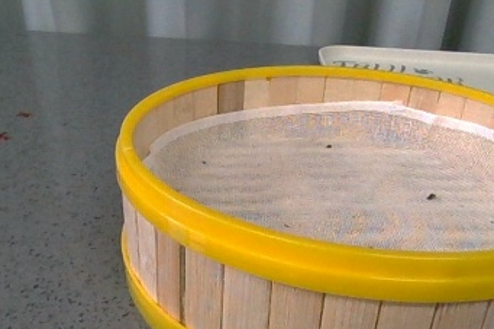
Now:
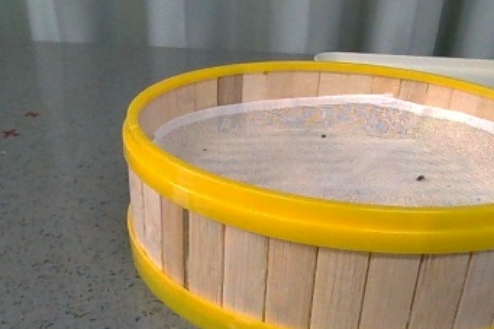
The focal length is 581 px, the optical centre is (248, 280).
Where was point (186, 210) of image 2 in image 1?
[182, 246]
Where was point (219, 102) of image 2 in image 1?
[219, 110]
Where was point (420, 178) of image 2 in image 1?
[431, 197]
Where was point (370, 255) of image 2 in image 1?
[380, 303]
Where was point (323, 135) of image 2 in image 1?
[329, 145]
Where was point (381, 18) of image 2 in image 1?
[388, 9]
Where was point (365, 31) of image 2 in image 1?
[372, 21]
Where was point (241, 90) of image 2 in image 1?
[242, 97]
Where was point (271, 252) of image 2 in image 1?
[274, 296]
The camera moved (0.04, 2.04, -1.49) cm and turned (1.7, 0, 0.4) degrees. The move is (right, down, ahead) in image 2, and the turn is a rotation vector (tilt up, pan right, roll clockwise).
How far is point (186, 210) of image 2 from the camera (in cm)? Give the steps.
Match in image 1: (182, 246)
Lens distortion: small
With the camera's turn undone = (182, 246) rotated by (-1.7, 0, -0.4) degrees = (182, 264)
Parallax in y = 264 - 210 = 54 px
Pixels from centre = 264 - 280 = -16 px
Depth = (focal length * move down - pixels from centre * move ahead) / parallax = (581 * 2.04 - (-16) * (-1.49)) / 54 = (1185.24 - 23.84) / 54 = 1161.4 / 54 = 21.5 cm
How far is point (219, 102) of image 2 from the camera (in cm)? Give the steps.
Match in image 1: (219, 110)
Lens distortion: small
With the camera's turn undone = (219, 110) rotated by (-1.7, 0, -0.4) degrees = (218, 129)
Parallax in y = 129 - 102 = 27 px
Pixels from centre = 129 - 280 = -151 px
Depth = (focal length * move down - pixels from centre * move ahead) / parallax = (581 * 2.04 - (-151) * (-1.49)) / 27 = (1185.24 - 224.99) / 27 = 960.25 / 27 = 35.6 cm
